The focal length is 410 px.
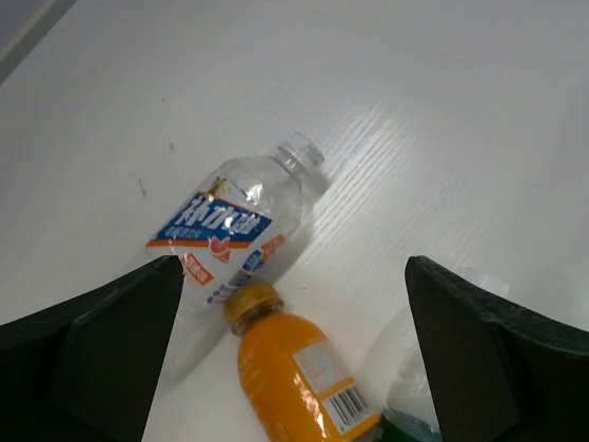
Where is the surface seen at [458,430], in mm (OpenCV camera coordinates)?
(40, 52, 100)

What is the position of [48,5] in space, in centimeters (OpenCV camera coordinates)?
(-24.1, -21.1, 40.8)

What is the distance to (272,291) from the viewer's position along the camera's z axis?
0.940 ft

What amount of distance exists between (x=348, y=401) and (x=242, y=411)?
10.2 centimetres

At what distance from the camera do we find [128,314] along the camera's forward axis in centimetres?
10.7

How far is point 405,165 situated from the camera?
315 mm

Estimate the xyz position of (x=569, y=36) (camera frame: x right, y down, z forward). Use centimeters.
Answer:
(21.6, -14.5, 31.4)

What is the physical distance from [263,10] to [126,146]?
170 millimetres

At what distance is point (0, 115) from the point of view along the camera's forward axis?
1.275 feet

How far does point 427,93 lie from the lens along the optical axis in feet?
1.061

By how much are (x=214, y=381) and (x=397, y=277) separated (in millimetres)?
155

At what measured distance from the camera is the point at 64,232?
0.352 m

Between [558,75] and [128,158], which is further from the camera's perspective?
[128,158]

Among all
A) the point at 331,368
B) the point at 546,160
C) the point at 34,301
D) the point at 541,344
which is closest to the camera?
the point at 541,344

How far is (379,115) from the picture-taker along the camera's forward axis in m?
0.326

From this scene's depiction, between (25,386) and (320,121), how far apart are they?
29.3cm

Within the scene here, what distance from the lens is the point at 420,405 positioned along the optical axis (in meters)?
0.231

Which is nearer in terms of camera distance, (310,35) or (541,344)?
(541,344)

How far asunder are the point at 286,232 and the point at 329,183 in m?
0.063

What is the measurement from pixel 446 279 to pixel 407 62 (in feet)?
0.871

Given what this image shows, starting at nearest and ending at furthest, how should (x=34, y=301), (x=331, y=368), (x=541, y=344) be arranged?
1. (x=541, y=344)
2. (x=331, y=368)
3. (x=34, y=301)

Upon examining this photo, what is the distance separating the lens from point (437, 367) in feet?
0.378

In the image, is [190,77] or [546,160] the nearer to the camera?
[546,160]
